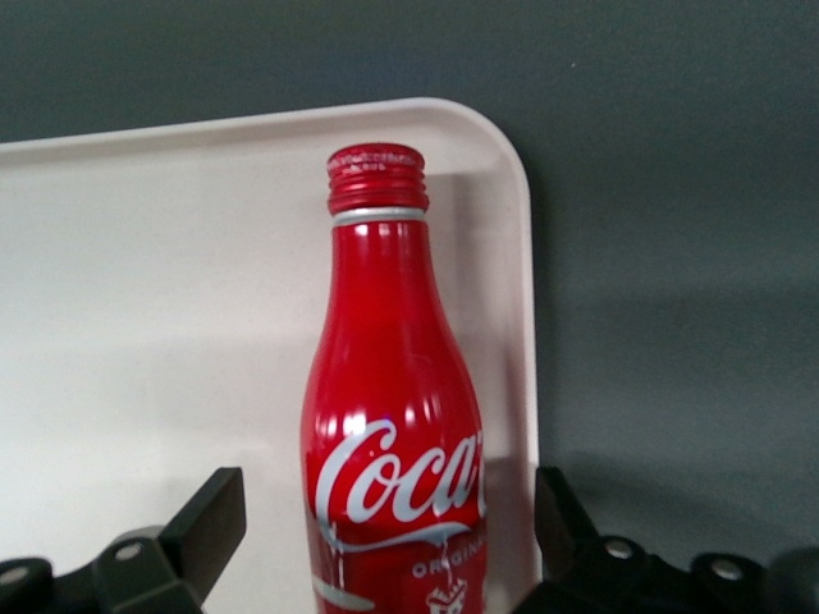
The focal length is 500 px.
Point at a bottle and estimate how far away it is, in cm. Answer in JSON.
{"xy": [390, 421], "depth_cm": 12.8}
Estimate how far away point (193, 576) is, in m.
0.11
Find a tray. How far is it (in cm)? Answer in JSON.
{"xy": [166, 252], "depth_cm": 19.0}
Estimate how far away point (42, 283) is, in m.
0.20
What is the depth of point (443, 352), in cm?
13.9
